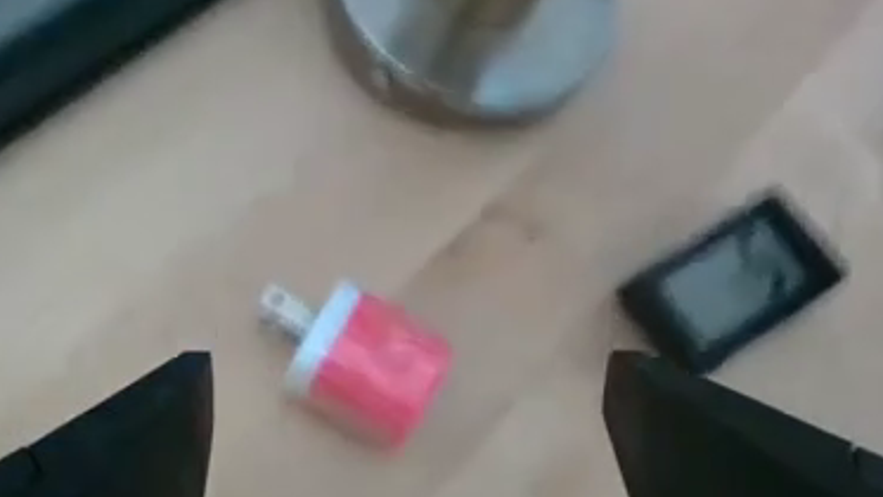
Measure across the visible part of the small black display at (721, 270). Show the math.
Real size ~ 3.2 cm
Edges: (699, 237), (762, 332)
Size in pixels = sqrt((762 - 699)**2 + (332 - 237)**2) = 114 px
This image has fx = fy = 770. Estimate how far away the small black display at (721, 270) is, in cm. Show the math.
Distance from the camera = focal length * real size / size in pixels = 770 * 3.2 / 114 = 21.6 cm
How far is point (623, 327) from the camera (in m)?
0.23
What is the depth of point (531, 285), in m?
0.23
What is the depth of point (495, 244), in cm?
23.4
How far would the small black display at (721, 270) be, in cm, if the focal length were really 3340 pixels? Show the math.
Distance from the camera = focal length * real size / size in pixels = 3340 * 3.2 / 114 = 93.8 cm
